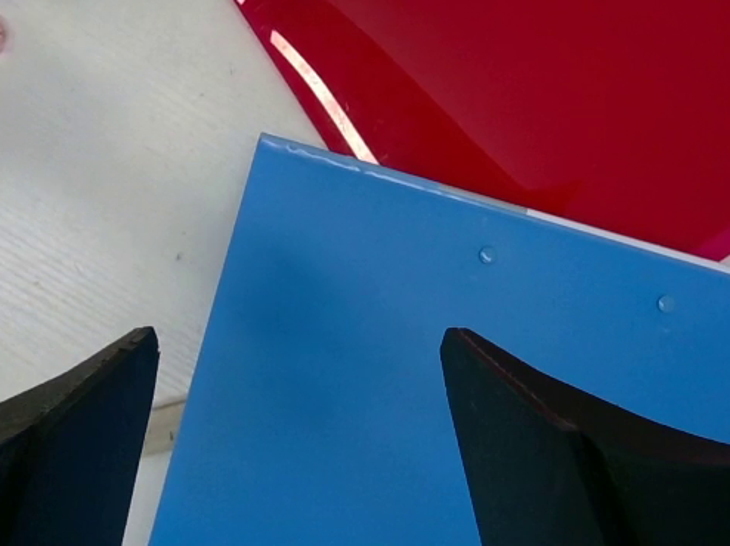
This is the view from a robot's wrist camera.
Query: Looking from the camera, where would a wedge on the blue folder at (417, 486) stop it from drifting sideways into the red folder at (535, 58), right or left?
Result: Right.
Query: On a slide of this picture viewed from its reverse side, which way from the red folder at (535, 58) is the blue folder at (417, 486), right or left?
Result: Right.
